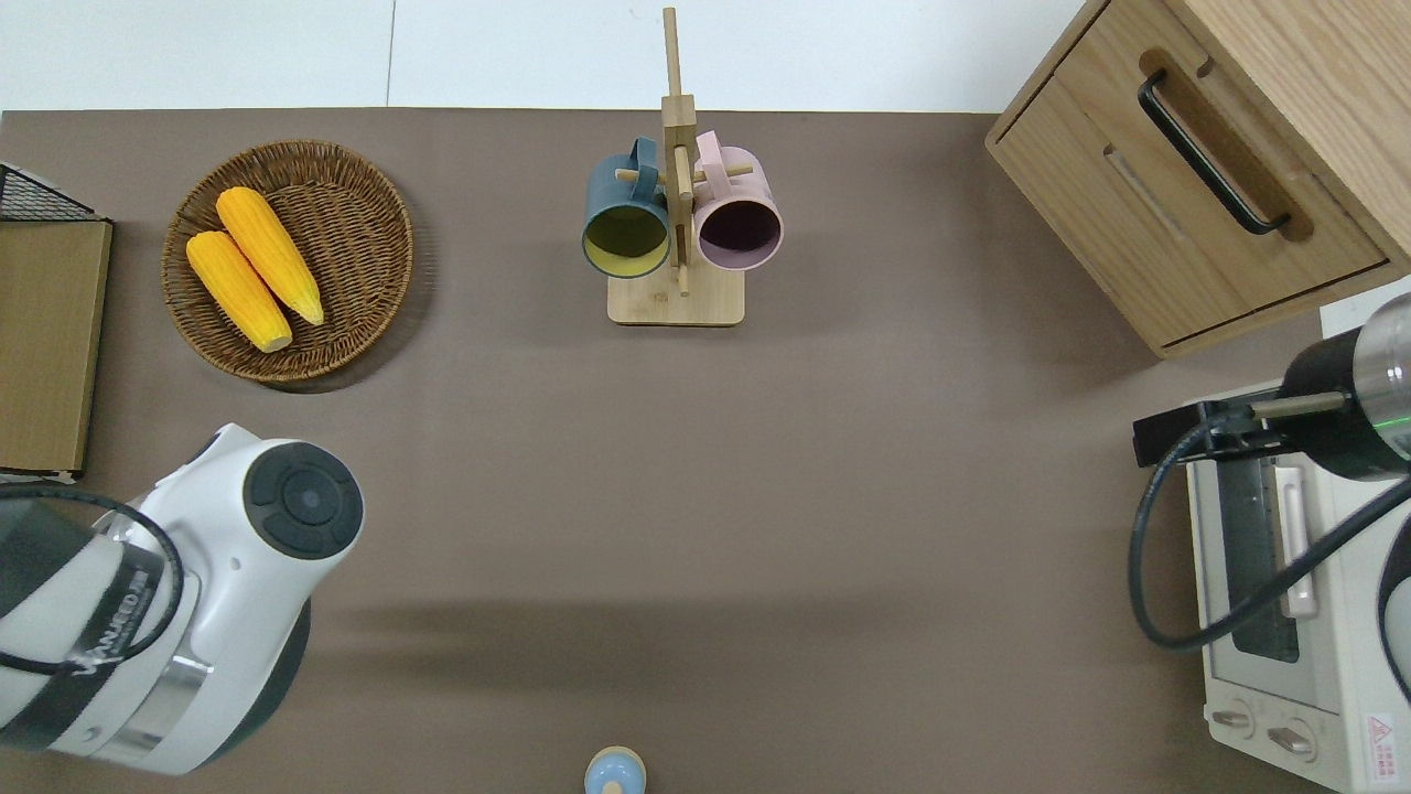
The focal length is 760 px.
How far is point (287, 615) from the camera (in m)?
0.414
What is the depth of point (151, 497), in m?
0.469
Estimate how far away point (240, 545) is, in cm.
39.4
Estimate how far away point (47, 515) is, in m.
0.366
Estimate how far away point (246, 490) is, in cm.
39.7
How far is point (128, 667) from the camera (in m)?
0.363
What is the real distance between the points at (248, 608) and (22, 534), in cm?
10.0
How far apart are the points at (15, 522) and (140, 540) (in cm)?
11.1
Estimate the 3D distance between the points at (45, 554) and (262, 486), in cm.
9.0
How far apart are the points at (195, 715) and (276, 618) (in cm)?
5.5
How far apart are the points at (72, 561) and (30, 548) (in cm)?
1.8
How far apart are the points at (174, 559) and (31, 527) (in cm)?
8.2
